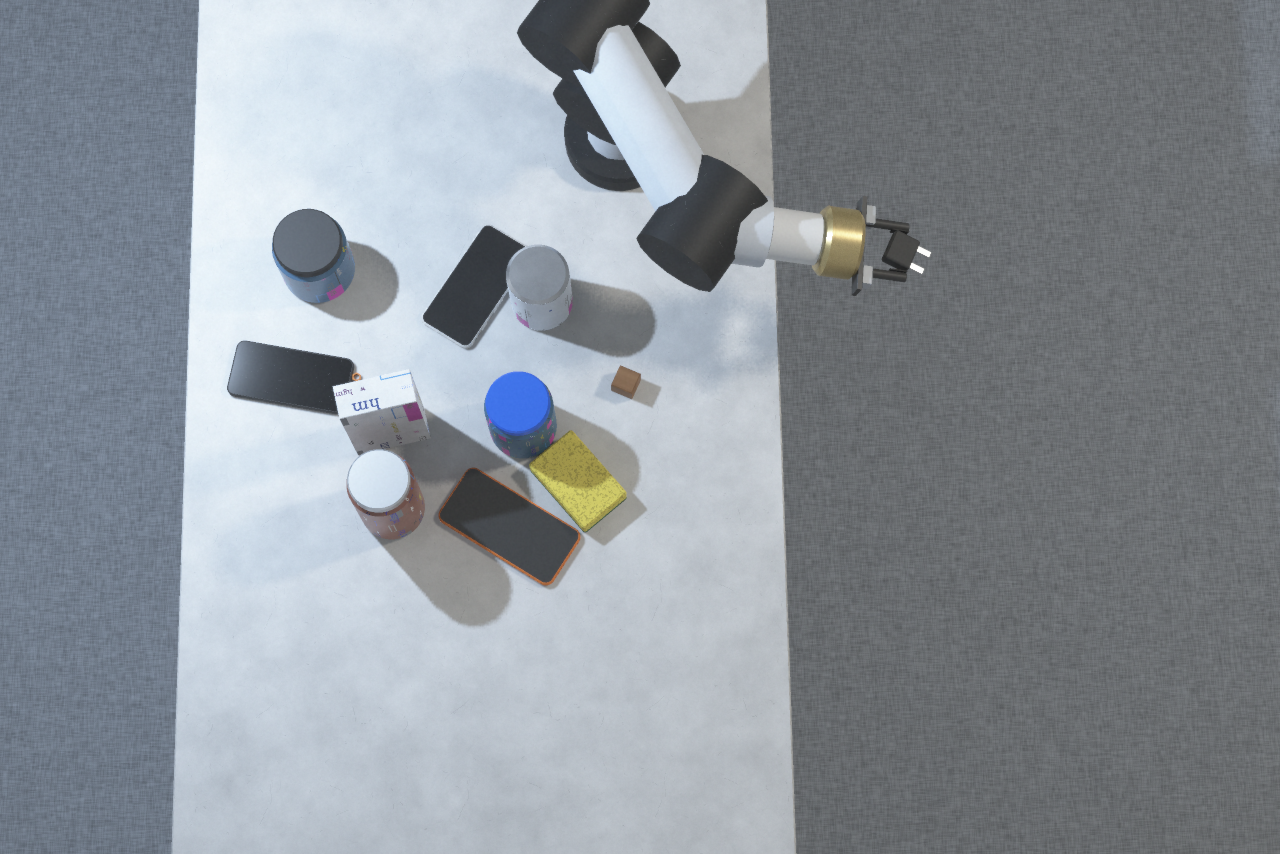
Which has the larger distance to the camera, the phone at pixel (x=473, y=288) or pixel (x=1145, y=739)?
Pixel (x=1145, y=739).
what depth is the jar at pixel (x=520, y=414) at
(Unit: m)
2.72 meters.
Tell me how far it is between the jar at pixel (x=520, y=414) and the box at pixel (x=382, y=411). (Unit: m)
0.16 meters.
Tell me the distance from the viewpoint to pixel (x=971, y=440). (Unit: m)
3.53 meters.
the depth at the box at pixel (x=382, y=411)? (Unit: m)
2.68 meters.
